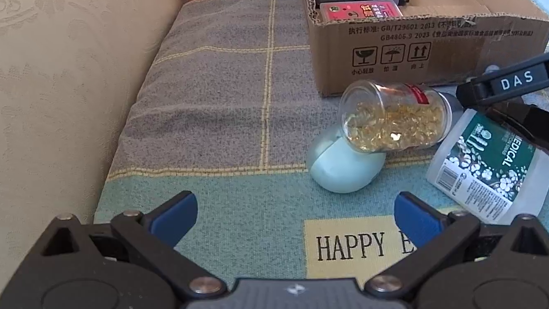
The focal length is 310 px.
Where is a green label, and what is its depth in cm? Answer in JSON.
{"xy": [495, 156], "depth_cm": 16.9}
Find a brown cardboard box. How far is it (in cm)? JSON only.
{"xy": [467, 20], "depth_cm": 21.4}
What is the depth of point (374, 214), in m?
0.198
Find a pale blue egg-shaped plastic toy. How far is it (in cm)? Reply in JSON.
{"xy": [341, 169], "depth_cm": 19.9}
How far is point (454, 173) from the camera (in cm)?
17.6
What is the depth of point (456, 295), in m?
0.051
